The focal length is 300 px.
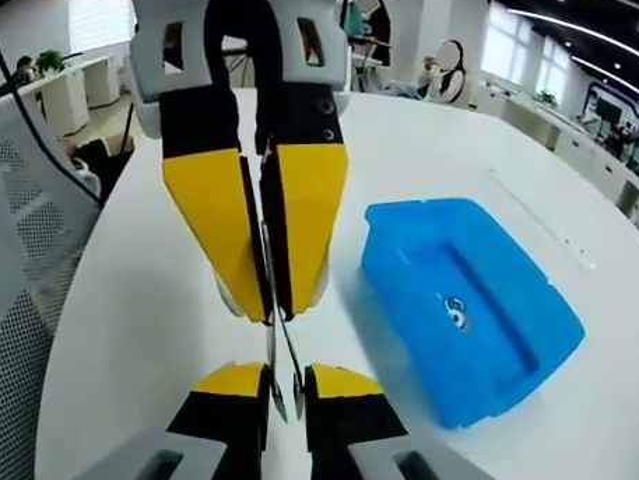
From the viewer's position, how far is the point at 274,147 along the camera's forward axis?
77 millimetres

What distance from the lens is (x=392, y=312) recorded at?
0.662 ft

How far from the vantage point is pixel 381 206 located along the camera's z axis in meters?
0.219

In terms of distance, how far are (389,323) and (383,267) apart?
0.040 metres

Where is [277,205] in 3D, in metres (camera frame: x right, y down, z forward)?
(-0.011, -0.009, 0.079)

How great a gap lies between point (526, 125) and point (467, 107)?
1012mm

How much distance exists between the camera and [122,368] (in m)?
0.140

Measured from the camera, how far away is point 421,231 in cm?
25.2

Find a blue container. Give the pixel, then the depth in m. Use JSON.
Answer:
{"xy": [526, 353], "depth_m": 0.184}

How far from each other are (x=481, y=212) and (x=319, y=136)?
0.220 metres

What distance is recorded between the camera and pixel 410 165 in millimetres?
418

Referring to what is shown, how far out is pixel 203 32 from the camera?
0.243 feet

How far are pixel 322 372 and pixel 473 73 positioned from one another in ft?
16.753

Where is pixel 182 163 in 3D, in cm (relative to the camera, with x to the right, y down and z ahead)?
(-3.4, -1.9, 6.7)

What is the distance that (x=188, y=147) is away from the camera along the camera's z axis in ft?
0.224

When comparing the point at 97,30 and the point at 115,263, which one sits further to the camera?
the point at 97,30

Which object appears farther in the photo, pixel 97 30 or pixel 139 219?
pixel 97 30

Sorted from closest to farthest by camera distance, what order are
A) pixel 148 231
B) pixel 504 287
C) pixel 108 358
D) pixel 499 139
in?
pixel 108 358 < pixel 504 287 < pixel 148 231 < pixel 499 139
